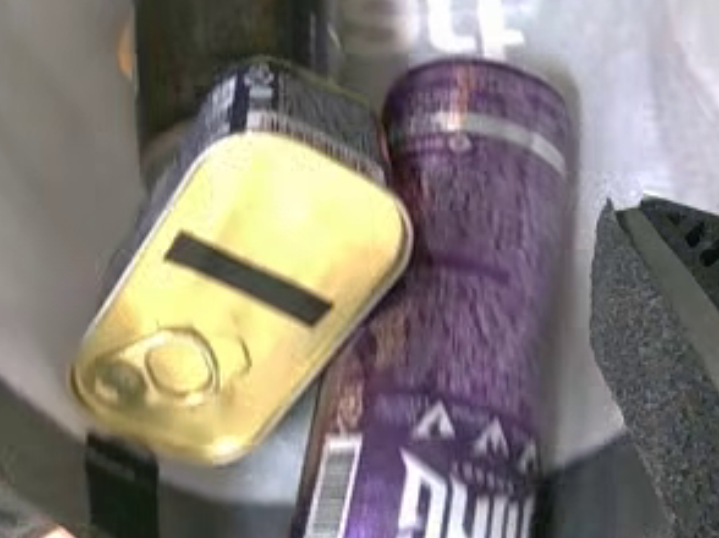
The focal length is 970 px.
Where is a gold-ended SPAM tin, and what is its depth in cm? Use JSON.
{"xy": [267, 243], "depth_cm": 22.8}
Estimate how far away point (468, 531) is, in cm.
20.7
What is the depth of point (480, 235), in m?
0.24
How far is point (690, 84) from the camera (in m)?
0.32
